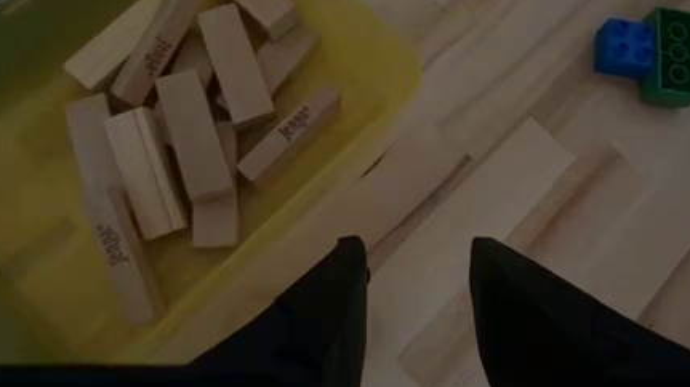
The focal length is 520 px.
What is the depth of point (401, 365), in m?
0.302
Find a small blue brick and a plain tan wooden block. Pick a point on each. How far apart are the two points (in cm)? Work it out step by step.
Small blue brick: at (623, 42), depth ≈ 34.7 cm
Plain tan wooden block: at (311, 117), depth ≈ 30.6 cm
Gap across the image ≈ 21.2 cm
Depth gap = 34.7 − 30.6 = 4.1 cm
Straight-line distance = √(gap across the image² + depth gap²) = √(21.2² + 4.1²) = 21.6 cm
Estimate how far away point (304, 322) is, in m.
0.069
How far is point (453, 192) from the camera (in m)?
0.331
